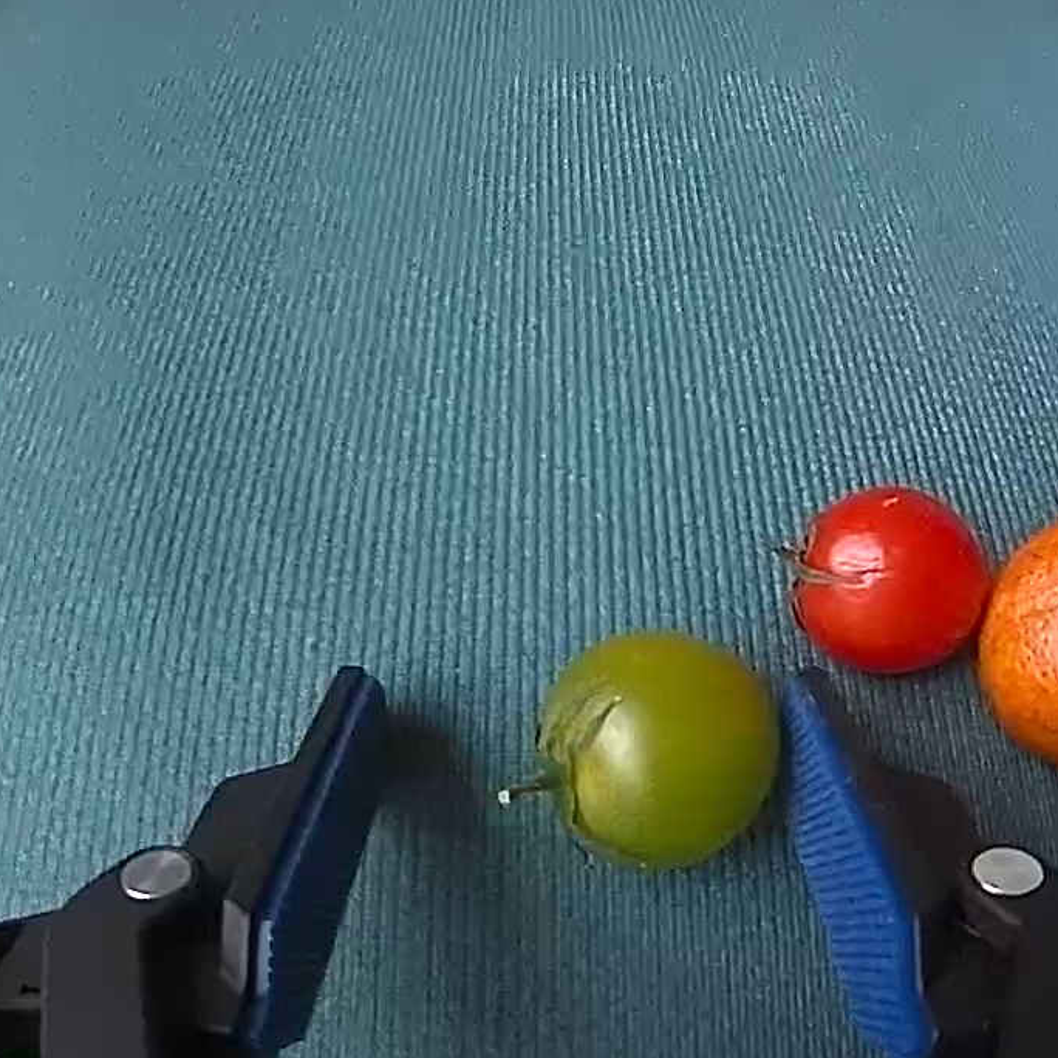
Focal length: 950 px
Prompt: width of the green tomato located at (664, 749)?
Response: Somewhere near 1.2 in.

Prompt: Depth of the teal tablecloth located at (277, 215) from the viewer?
Response: Around 7.3 in.

Prompt: Estimate, in the real 3D scene, the distance from the green tomato located at (664, 749) to the red tomato located at (891, 579).
Response: That's roughly 1.6 in.

Prompt: Estimate the distance between the camera and the green tomato located at (664, 749).
Response: Depth: 4.1 in.

